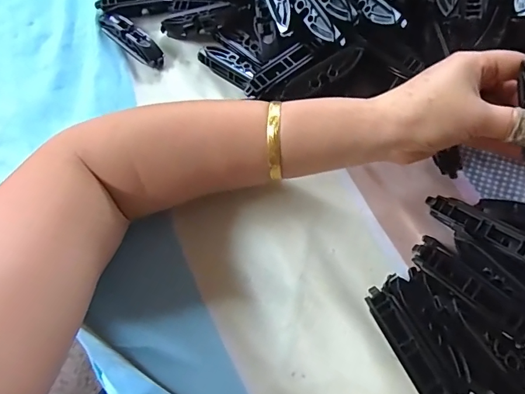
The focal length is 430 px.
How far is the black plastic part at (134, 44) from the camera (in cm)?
38.6
